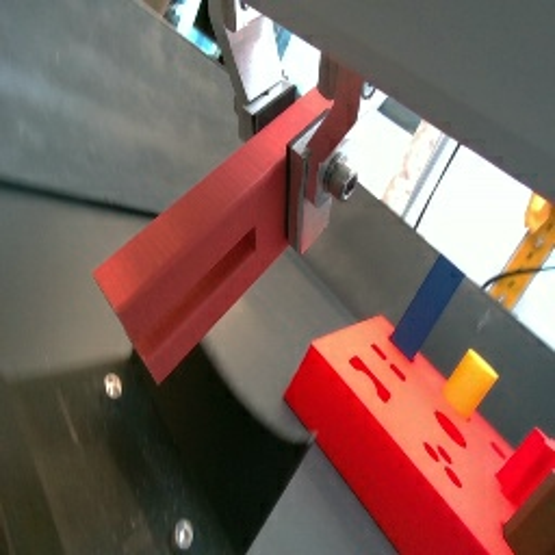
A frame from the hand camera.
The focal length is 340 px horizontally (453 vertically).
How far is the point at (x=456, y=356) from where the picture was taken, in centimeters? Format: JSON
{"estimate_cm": 50.1}

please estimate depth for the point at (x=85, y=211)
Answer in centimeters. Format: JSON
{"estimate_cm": 33.0}

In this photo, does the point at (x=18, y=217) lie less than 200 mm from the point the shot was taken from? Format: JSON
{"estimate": false}

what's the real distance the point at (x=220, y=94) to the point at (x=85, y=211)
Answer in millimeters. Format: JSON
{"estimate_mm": 279}

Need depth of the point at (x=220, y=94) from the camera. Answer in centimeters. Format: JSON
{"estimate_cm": 52.9}

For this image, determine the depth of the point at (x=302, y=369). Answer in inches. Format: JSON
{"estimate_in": 11.6}

